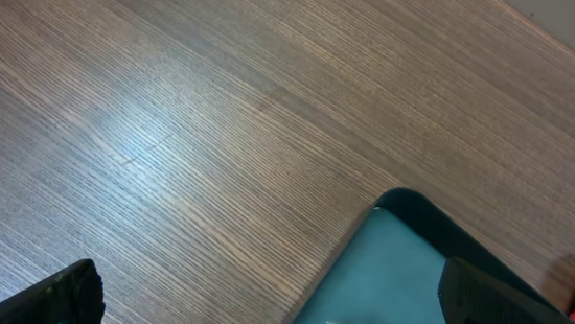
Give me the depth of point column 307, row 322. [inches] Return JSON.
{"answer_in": 9.5}
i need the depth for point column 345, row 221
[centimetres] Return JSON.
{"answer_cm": 27.0}
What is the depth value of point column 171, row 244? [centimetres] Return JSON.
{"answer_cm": 23.8}
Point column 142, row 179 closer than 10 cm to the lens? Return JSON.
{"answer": false}
